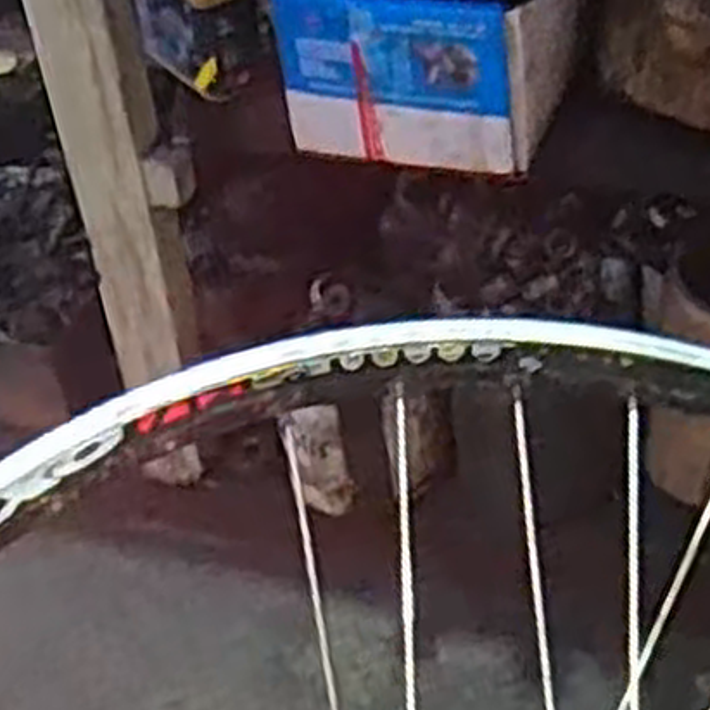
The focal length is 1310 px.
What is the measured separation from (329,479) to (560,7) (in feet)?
1.56

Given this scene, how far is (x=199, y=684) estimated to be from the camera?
1135mm

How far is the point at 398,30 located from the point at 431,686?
1.880ft

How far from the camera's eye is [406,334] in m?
0.52

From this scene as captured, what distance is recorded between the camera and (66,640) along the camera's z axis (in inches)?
49.39

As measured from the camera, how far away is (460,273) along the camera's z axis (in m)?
1.09

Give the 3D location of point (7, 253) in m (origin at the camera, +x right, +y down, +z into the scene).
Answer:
(-0.329, -0.098, 1.260)

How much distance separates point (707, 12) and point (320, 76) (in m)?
0.29

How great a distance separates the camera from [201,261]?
130.3cm

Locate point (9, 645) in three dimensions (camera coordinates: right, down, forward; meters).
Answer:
(-0.321, 0.268, 1.279)

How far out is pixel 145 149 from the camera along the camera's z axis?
1018 millimetres

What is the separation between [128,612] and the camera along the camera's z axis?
4.105 ft

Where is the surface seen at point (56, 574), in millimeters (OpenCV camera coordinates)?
(-285, 208, 1303)

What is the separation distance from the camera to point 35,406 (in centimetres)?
125.3

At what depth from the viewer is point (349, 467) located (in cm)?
117.1

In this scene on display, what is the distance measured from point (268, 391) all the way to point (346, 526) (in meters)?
0.69
